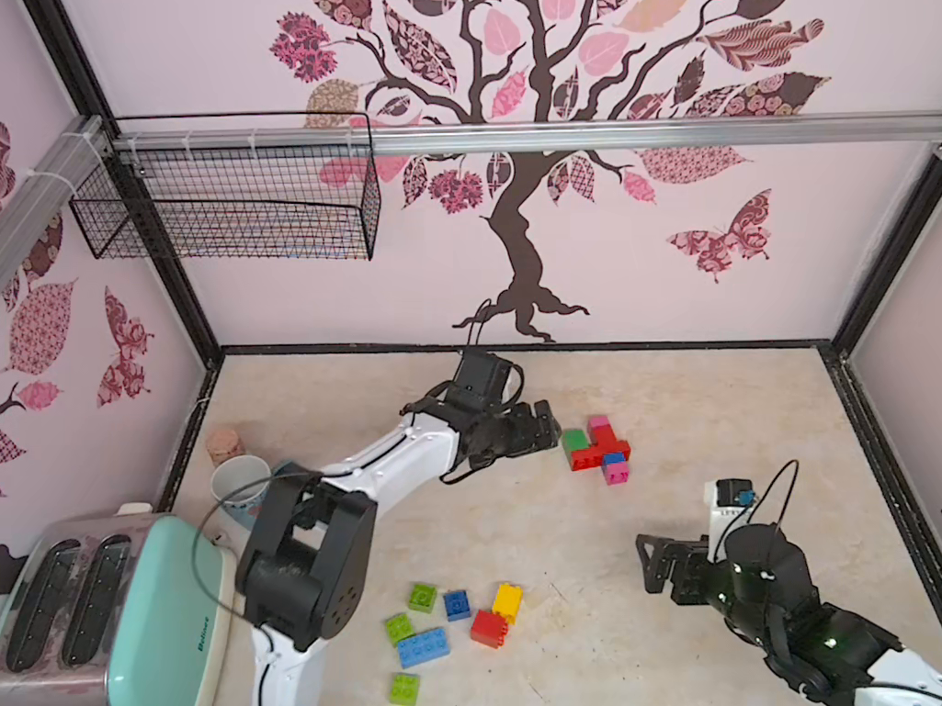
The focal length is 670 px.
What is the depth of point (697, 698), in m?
0.845
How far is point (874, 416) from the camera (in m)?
1.196
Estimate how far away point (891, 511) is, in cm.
102.0
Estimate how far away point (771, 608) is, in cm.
61.5
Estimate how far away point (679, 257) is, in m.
1.151
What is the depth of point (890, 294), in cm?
114.5
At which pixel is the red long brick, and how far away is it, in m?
(582, 459), 1.056 m
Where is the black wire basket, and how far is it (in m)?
(143, 204), 1.000 m
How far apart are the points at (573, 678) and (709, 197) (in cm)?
75.3
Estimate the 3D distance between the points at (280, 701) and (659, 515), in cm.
61.6
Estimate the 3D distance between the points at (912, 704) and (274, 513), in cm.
53.7
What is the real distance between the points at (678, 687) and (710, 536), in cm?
20.4
